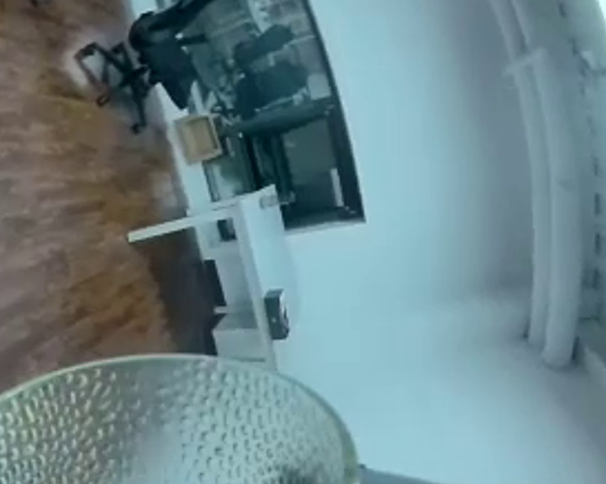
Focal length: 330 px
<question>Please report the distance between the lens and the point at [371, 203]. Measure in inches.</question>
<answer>98.4 in.</answer>
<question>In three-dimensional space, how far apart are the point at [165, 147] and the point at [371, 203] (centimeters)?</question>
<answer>Just about 155.0 cm.</answer>
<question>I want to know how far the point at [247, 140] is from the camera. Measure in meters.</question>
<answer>Somewhere near 2.796 m.</answer>
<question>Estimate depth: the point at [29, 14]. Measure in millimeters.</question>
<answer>Maybe 1273 mm.</answer>
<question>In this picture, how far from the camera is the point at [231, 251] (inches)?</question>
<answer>About 106.7 in from the camera.</answer>
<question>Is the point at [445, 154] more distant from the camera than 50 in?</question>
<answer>yep</answer>
